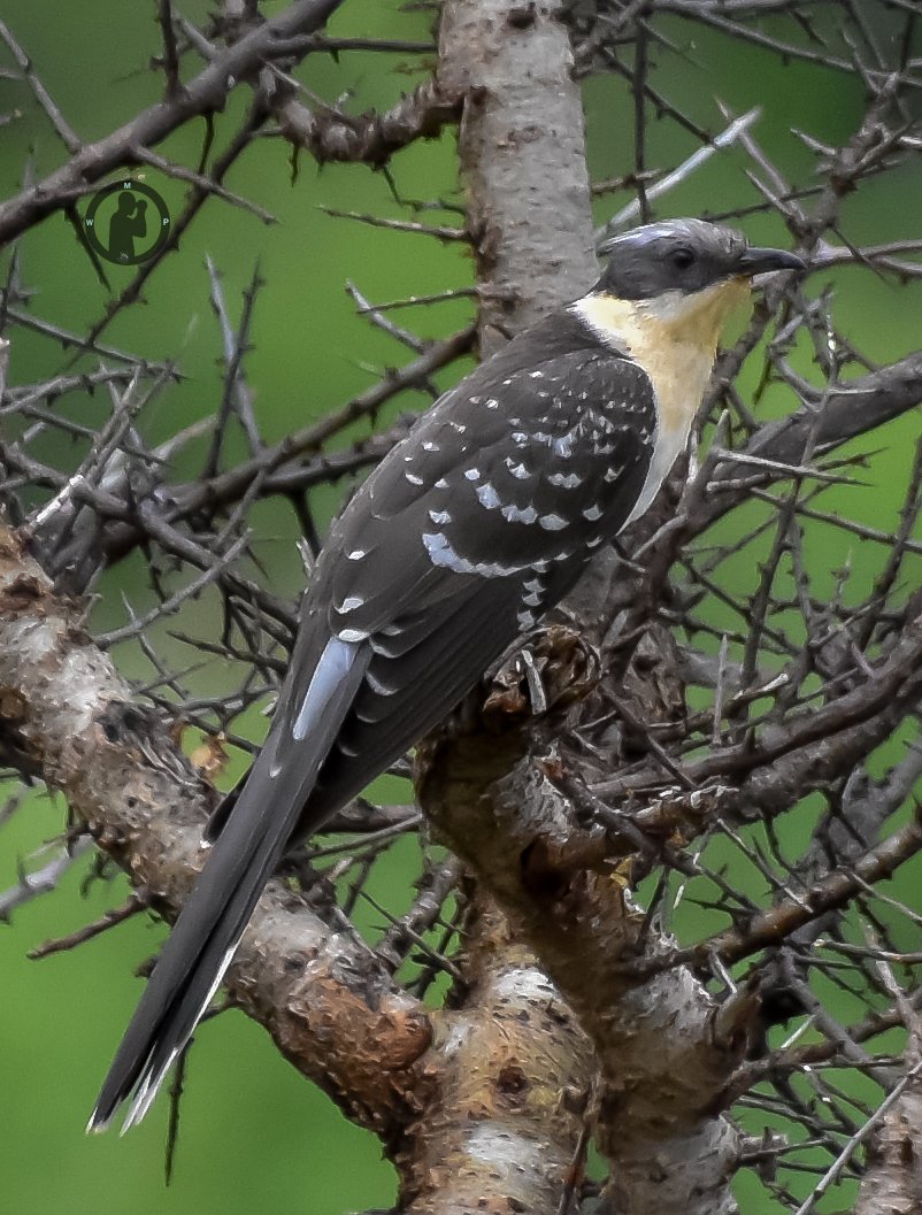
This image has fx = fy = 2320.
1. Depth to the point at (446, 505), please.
733 millimetres
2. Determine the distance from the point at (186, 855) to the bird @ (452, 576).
120 millimetres
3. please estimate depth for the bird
719 millimetres
